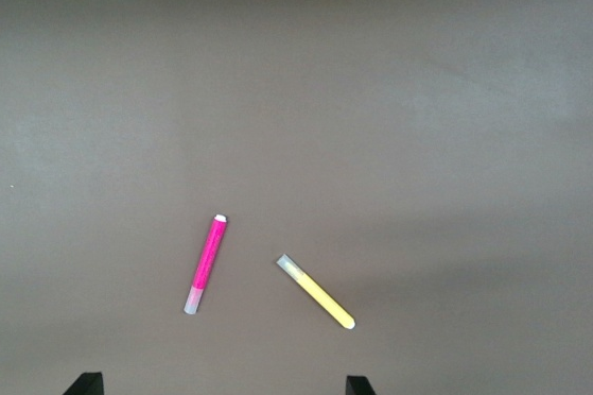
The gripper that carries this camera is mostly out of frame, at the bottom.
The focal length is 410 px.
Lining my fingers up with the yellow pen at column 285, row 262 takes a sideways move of 5.2cm to the right.
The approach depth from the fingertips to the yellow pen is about 36.2cm.
